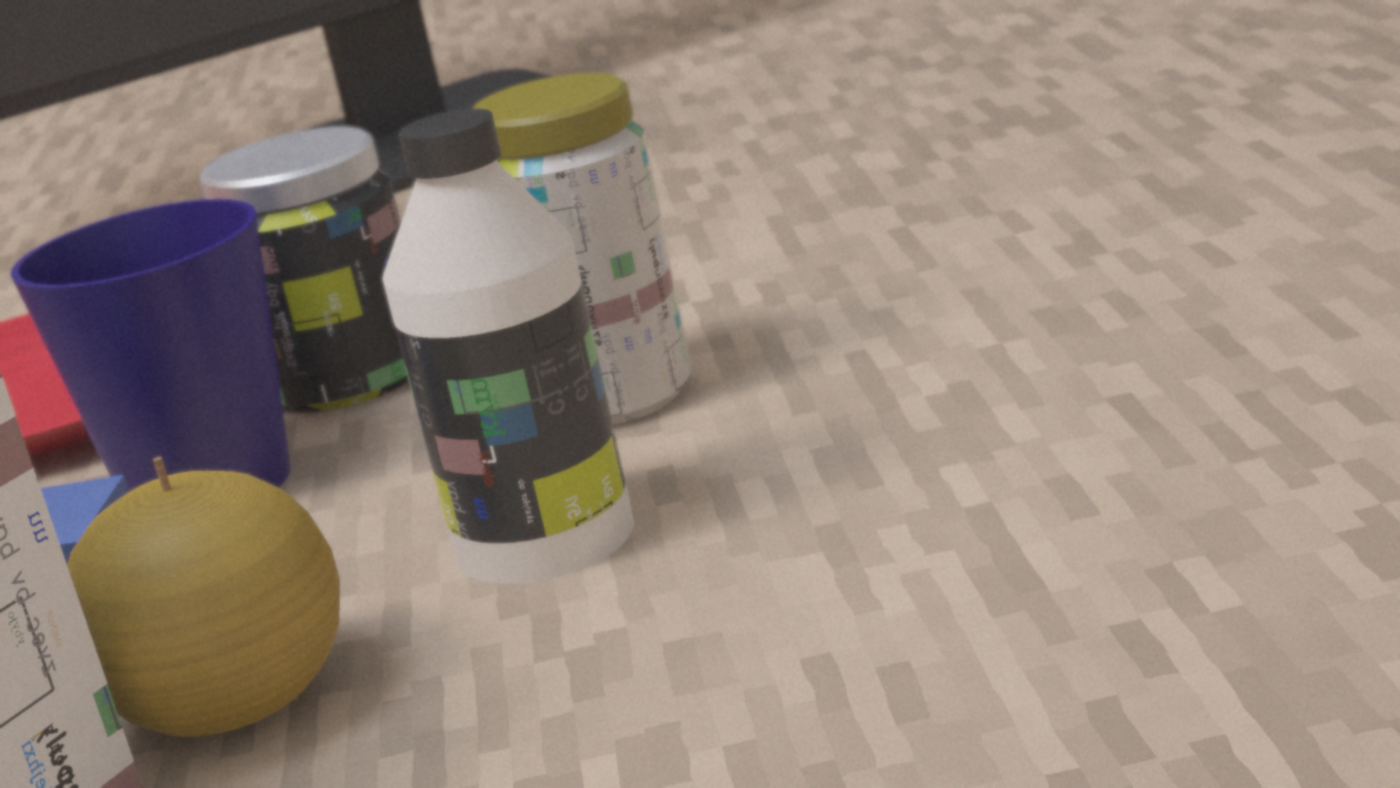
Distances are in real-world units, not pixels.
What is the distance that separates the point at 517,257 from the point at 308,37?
1024mm

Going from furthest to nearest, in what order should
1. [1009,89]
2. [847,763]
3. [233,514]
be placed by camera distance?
[1009,89], [233,514], [847,763]

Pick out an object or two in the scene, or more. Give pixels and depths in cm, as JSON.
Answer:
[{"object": "jar", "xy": [321, 261], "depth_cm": 81.7}]

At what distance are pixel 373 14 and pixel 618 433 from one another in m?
0.514

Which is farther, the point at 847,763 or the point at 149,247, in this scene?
the point at 149,247

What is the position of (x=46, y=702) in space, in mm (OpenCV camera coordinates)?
(-176, 83, 551)

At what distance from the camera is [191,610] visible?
573 millimetres

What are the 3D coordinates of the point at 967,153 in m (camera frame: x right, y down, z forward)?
(0.132, -0.119, 1.009)

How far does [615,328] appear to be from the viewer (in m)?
0.757

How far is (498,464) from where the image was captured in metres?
0.653

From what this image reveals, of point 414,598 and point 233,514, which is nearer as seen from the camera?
point 233,514

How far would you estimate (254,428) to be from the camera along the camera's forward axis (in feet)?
2.500

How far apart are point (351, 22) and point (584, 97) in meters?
0.489

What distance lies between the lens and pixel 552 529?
0.663m

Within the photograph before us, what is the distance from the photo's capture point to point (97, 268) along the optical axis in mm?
790

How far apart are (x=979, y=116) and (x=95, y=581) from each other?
611mm

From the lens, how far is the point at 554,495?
2.163 ft

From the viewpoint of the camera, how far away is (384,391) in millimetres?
848
